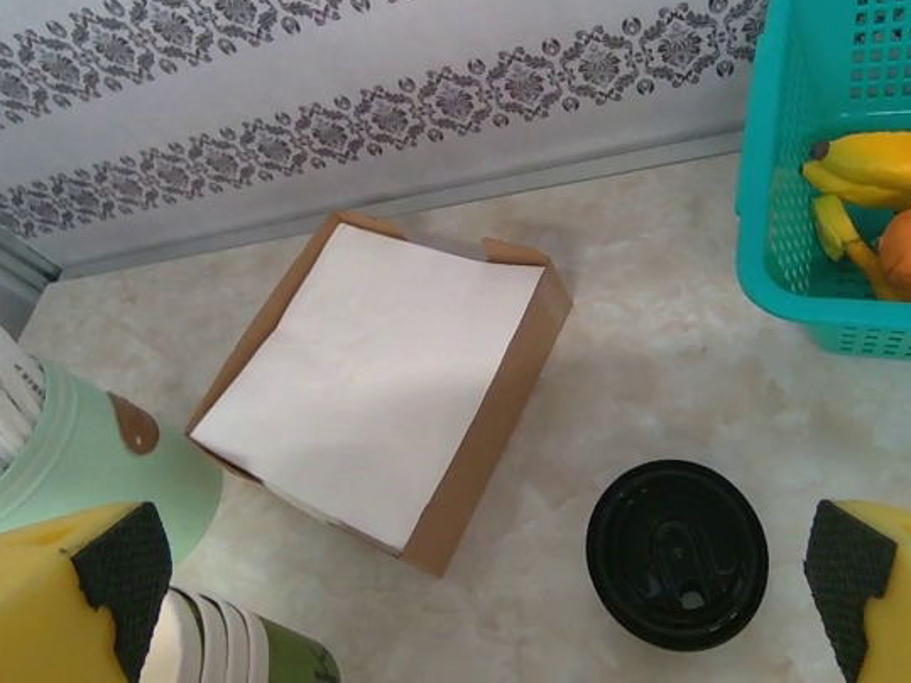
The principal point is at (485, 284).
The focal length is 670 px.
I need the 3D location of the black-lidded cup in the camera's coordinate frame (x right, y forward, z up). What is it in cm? [9.9, 34.6, -14.1]
